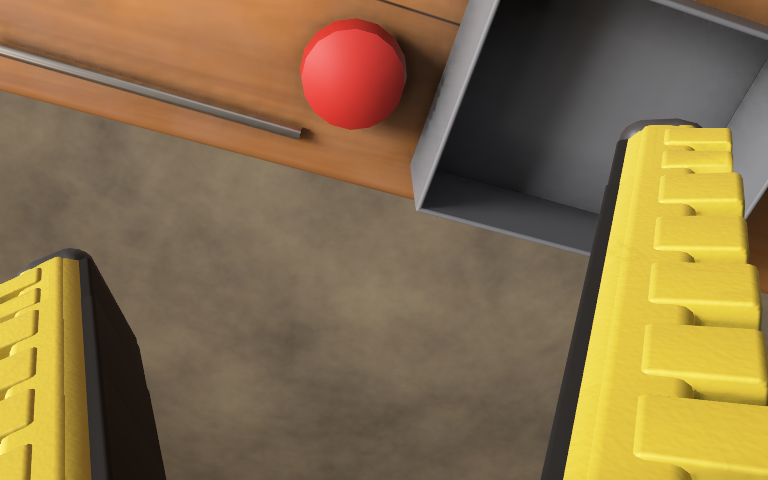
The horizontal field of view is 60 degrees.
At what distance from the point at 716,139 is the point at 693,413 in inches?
2.47

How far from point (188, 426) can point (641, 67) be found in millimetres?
1439

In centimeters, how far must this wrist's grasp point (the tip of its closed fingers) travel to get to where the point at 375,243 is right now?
118.3

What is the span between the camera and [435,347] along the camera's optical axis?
1.464 m

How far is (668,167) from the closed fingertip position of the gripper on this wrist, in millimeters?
62

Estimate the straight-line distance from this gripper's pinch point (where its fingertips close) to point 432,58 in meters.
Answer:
0.266

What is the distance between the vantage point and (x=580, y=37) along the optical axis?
0.376 m

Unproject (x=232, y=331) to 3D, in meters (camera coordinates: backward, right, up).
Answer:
(-1.429, -0.325, -0.196)

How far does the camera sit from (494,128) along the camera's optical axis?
0.403 m

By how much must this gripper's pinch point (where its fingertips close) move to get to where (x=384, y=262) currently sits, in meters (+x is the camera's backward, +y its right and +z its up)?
(-1.206, 0.006, -0.044)

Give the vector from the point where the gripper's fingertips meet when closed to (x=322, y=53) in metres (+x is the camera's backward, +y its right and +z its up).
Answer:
(-0.210, -0.027, 0.099)

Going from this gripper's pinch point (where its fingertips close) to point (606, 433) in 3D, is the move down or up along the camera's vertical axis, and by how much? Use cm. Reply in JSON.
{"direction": "down", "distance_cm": 1.8}

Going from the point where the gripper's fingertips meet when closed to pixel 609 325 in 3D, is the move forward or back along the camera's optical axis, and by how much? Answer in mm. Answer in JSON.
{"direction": "back", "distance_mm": 59}

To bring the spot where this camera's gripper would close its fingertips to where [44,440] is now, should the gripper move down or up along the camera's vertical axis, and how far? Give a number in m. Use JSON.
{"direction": "down", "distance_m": 0.025}

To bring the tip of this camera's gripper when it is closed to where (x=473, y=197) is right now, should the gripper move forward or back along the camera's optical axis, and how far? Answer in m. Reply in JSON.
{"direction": "forward", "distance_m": 0.257}

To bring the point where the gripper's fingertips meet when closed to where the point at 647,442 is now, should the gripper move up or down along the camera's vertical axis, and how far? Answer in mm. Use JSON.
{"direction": "down", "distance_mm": 19}

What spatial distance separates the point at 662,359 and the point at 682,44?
35.8 centimetres

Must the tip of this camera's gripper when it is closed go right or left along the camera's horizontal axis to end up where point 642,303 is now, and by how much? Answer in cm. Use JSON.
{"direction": "right", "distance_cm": 3.8}

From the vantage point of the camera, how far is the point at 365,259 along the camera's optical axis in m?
1.342

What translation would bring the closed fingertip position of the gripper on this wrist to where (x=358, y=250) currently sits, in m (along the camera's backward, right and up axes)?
(-1.190, -0.046, -0.020)
